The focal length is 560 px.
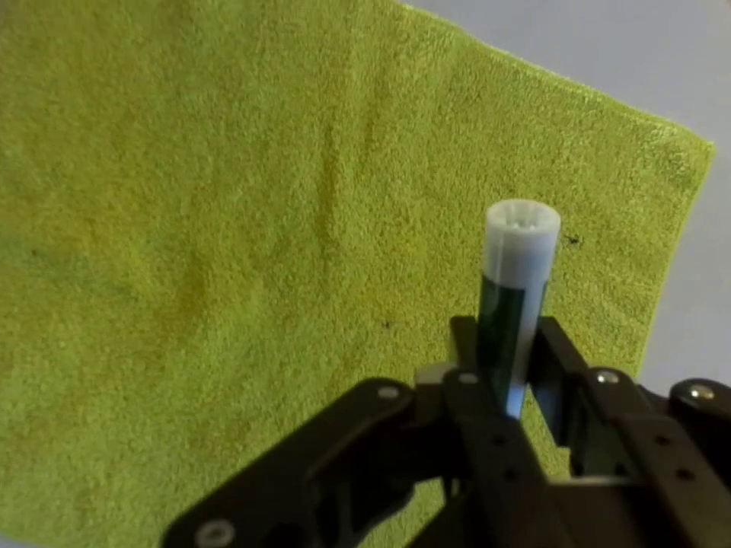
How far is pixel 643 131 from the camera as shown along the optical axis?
0.958 feet

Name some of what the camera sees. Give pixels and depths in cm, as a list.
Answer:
- marker [521,248]: 13.8 cm

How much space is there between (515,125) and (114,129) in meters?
0.203

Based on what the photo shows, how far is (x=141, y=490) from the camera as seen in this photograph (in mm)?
289

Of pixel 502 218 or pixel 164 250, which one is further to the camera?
pixel 164 250

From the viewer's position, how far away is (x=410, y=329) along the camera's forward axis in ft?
0.955

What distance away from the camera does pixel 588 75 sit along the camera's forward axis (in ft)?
0.963

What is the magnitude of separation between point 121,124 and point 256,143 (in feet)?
0.217

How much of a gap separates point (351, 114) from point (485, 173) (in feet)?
0.250

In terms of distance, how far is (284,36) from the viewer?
28.8 centimetres

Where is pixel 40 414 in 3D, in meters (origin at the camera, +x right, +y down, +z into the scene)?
(-0.159, 0.069, 0.287)

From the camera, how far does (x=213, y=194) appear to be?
11.35 inches

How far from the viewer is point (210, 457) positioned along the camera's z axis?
29.0 cm

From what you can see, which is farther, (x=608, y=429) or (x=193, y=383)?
(x=193, y=383)

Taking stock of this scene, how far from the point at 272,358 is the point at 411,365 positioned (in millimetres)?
71

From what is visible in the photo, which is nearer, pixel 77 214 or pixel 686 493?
pixel 686 493

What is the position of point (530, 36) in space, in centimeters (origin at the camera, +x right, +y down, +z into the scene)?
(8.8, -12.7, 29.3)

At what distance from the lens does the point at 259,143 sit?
11.35 inches
